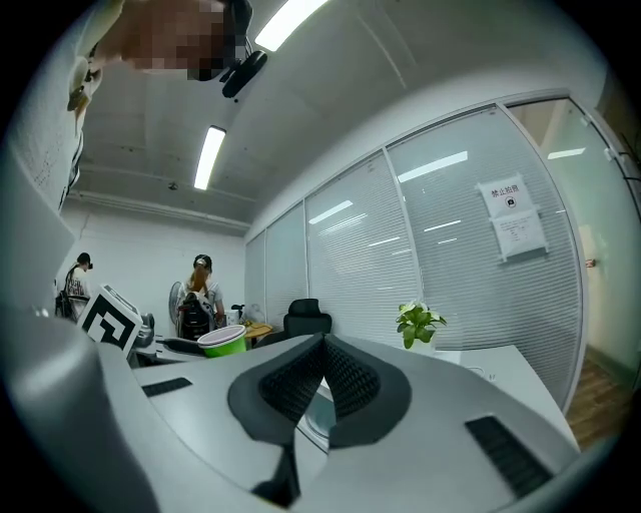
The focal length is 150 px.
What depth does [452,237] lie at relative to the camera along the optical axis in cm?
80.5

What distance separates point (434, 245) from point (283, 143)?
2829 mm

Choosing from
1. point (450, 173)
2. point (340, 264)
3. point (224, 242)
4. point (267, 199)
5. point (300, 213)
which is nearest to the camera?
point (450, 173)

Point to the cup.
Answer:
[221, 343]

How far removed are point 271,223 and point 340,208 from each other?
4.917ft

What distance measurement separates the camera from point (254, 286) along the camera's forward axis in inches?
110.58

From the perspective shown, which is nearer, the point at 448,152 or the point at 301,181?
the point at 448,152

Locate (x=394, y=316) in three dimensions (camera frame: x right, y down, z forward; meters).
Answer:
(0.521, 0.440, 1.011)

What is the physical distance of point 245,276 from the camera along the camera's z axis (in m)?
3.249

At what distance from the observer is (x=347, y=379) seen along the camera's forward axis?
0.257 feet

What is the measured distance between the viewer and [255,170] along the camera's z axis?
9.274 feet

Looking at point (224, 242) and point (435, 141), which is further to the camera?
point (224, 242)

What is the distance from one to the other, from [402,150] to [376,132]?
1.465 ft

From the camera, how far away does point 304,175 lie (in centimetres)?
205.1

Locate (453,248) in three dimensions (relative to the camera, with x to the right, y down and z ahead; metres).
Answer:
(0.833, -0.046, 0.796)

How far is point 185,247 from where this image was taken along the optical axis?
2.722 meters

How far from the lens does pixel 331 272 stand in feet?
4.904

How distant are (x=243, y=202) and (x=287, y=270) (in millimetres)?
2741
